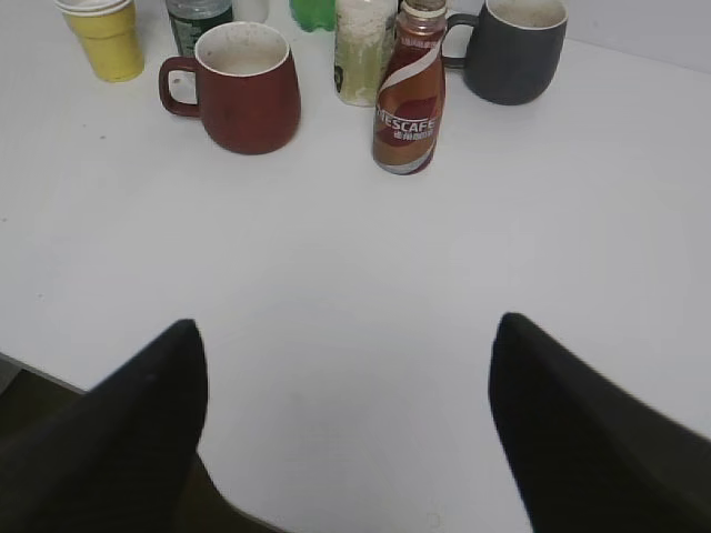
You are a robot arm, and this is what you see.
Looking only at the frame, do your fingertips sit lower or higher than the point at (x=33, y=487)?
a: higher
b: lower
a
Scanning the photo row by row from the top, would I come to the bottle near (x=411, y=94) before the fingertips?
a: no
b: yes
b
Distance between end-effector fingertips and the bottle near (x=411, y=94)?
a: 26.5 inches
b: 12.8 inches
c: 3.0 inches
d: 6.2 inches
b
